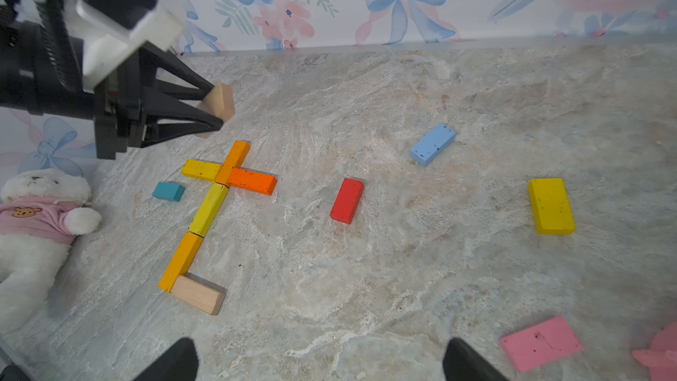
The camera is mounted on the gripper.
<question>Which side of the image, left or right, is farther from the bare-wood block at (x=204, y=297)?</question>
<answer>right</answer>
<question>If image x increased to the left instead, would the x of the pink wooden block at (x=547, y=342) minus the x of the red block at (x=351, y=191) be positive or negative?</question>
<answer>negative</answer>
<question>Which direction, right or left as seen in the image, should the pink wooden block at (x=547, y=342) be nudged to get it closer to the red block at (x=351, y=191)?</question>
<answer>left</answer>
<question>Tracing a straight line with your finger from the yellow block at (x=552, y=212) toward the bare-wood block at (x=204, y=297), do you move left or right?</question>
<answer>left</answer>
